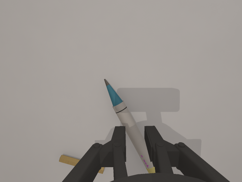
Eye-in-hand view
[INFO] the marker at <130, 127> camera distance (mm): 150
[INFO] the point at <212, 164> camera distance (mm): 167
[INFO] the point at <49, 23> camera distance (mm): 157
[INFO] the point at <106, 101> camera distance (mm): 163
[INFO] the point at <1, 74> camera distance (mm): 162
